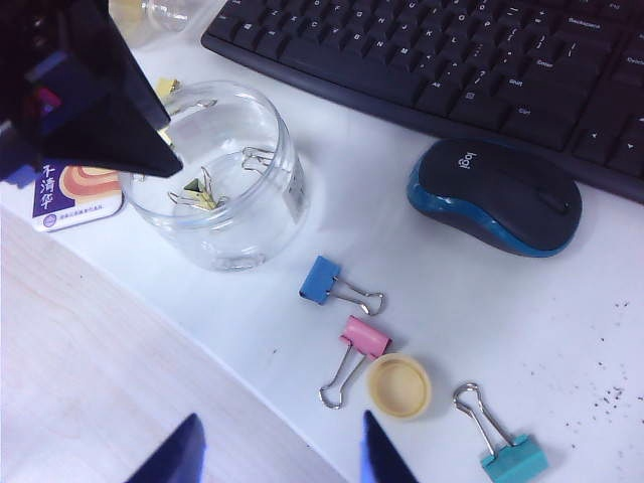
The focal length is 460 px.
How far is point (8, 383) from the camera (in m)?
0.352
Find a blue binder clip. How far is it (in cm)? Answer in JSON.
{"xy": [323, 276], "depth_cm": 27.3}
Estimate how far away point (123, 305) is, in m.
0.365
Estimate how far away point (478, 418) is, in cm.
23.1
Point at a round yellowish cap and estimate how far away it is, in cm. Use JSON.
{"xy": [398, 382], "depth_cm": 24.2}
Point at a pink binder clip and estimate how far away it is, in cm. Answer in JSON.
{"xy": [358, 336], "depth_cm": 25.3}
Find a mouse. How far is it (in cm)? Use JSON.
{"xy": [495, 191], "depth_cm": 24.9}
